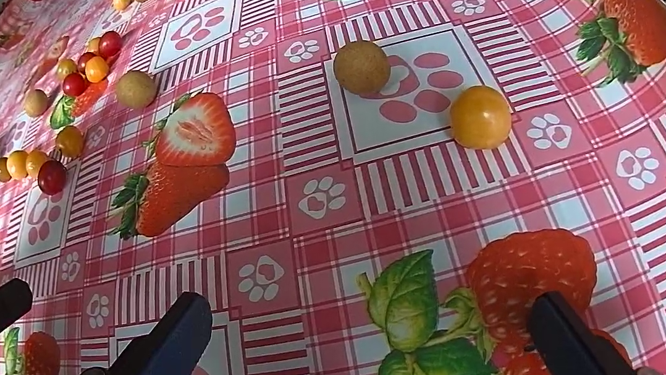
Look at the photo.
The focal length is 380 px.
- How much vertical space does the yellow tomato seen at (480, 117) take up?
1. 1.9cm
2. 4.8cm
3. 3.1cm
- 1
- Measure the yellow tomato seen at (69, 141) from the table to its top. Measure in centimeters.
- 2.0cm
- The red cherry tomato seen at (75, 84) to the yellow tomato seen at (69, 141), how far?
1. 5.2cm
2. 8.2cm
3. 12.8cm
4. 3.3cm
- 2
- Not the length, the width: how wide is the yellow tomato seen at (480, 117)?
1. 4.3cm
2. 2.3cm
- 2
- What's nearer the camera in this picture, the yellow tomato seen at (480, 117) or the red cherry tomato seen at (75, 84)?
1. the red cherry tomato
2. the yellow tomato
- 2
